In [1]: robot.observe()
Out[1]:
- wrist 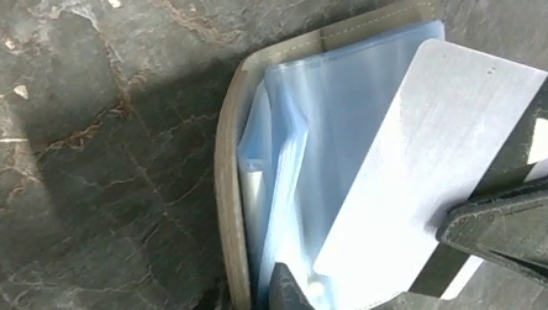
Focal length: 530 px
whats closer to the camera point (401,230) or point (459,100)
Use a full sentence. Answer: Depth-wise, of point (401,230) and point (459,100), the nearer is point (459,100).
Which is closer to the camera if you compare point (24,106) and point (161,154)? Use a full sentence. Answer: Comparing point (24,106) with point (161,154), the nearer to the camera is point (24,106).
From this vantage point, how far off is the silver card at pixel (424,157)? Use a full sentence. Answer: From the viewpoint of this photo, the silver card at pixel (424,157) is 15.8 centimeters away.
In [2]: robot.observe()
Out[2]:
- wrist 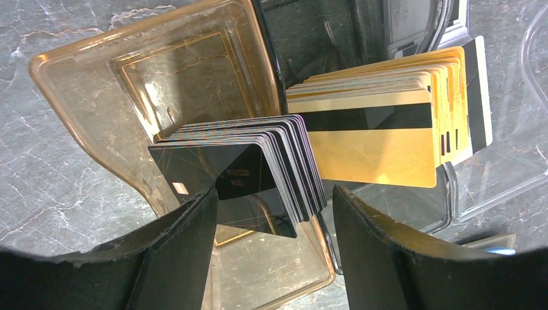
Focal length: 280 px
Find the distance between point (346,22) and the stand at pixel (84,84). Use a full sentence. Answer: The direct distance between point (346,22) and the stand at pixel (84,84) works out to 16.0 centimeters.
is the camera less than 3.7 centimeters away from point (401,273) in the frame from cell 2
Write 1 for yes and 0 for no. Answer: 0
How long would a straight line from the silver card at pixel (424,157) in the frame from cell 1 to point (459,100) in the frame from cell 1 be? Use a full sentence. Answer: The vector from the silver card at pixel (424,157) in the frame from cell 1 to point (459,100) in the frame from cell 1 has a length of 1.9 centimeters.
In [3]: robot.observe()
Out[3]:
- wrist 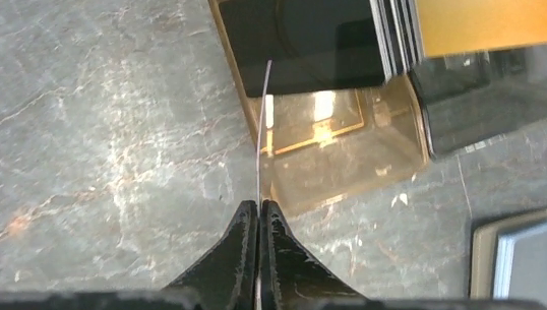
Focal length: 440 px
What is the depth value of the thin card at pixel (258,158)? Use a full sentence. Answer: Along the camera's viewing axis, the thin card at pixel (258,158) is 27.4 centimeters out.
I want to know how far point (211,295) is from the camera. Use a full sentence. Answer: The distance from the camera to point (211,295) is 7.4 centimeters.
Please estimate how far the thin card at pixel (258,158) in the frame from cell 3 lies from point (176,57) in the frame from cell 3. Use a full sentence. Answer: distance from the thin card at pixel (258,158) in the frame from cell 3 to point (176,57) in the frame from cell 3 is roughly 7.8 centimeters
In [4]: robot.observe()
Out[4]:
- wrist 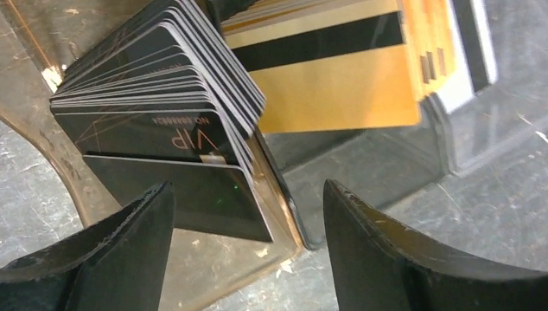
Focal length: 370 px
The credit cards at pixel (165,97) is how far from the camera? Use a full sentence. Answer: Looking through the camera, the credit cards at pixel (165,97) is about 12.9 centimeters away.
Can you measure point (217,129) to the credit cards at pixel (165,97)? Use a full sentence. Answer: distance from point (217,129) to the credit cards at pixel (165,97) is roughly 2.2 centimeters
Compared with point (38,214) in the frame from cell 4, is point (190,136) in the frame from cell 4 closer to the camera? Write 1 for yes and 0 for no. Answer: 1
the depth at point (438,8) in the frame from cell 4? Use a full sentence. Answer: The distance between the lens and point (438,8) in the frame from cell 4 is 14.9 centimeters.
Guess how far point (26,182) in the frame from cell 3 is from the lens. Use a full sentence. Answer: Relative to the camera, point (26,182) in the frame from cell 3 sits at a depth of 25.7 centimeters.
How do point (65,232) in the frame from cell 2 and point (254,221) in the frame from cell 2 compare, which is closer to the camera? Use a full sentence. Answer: When point (65,232) in the frame from cell 2 and point (254,221) in the frame from cell 2 are compared by distance to the camera, the closer is point (254,221) in the frame from cell 2.
